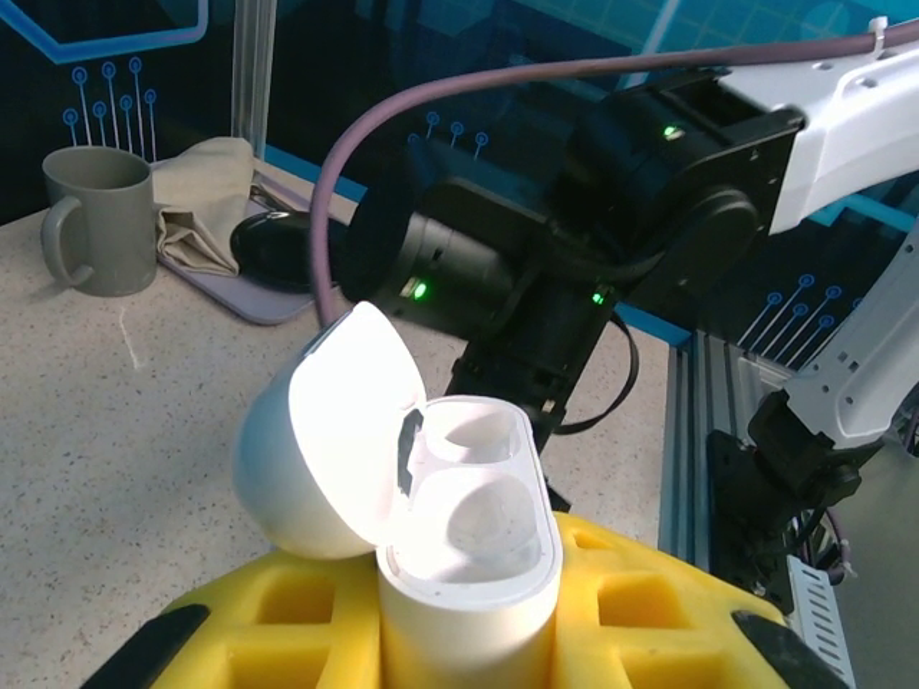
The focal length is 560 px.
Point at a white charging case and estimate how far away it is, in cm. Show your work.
Position in the image: (352, 467)
Opposite edges: (299, 356), (548, 662)
Size in pixels = sqrt((548 - 299)^2 + (662 - 356)^2) = 395 px
True size: about 4.8 cm
Depth = focal length * true size / size in pixels = 560 * 4.8 / 395 = 6.8 cm
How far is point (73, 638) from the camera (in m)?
0.32
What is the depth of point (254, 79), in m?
0.79
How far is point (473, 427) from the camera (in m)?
0.10
